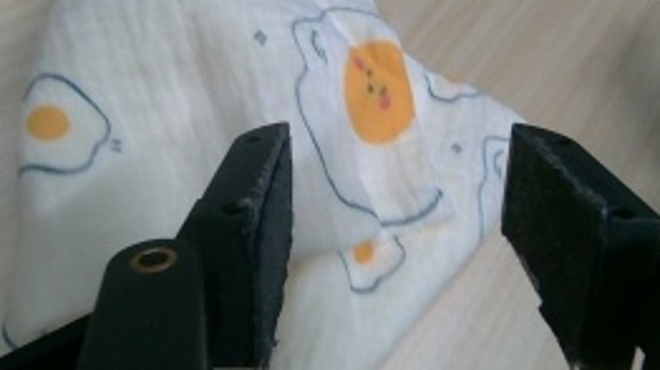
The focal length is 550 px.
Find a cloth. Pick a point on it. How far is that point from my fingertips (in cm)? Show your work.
Where the fingertips would meet: pixel (399, 170), depth ≈ 11.4 cm
Cloth: pixel (217, 36), depth ≈ 15.1 cm
Forward = object depth - fingertip depth = 15.1 - 11.4 = 3.7 cm
Right of the fingertips ≈ -4.7 cm
Down from the fingertips ≈ -3.4 cm
Distance = √(forward² + right² + down²) = √(3.7² + (-4.7)² + (-3.4)²) = 6.9 cm
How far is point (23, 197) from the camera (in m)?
0.117
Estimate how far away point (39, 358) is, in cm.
6.1
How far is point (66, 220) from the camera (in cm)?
11.2
